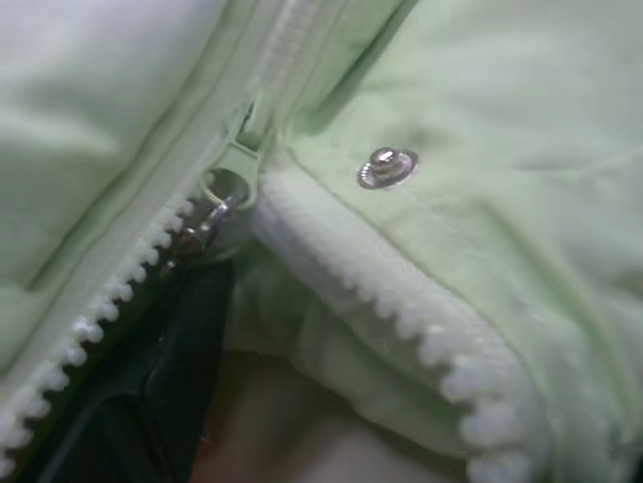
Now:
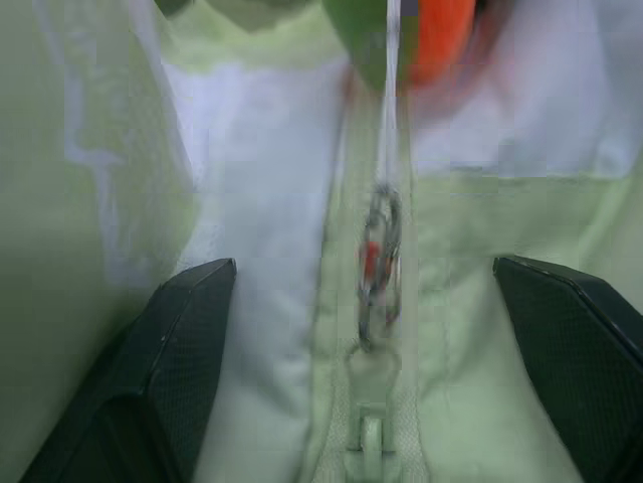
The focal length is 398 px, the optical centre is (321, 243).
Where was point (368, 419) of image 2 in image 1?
moved
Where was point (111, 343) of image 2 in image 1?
moved
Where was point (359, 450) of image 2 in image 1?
moved
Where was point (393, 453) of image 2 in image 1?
moved
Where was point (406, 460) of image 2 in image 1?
moved
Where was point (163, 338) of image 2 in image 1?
on the gripper
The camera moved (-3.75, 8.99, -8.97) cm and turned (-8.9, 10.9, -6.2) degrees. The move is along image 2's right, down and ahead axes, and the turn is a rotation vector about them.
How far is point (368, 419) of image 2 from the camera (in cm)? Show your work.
Match in image 1: it moved, so can't triangulate
Depth ≈ 9.2 cm
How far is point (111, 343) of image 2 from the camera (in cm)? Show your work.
Match in image 1: it moved, so can't triangulate
Depth ≈ 7.2 cm
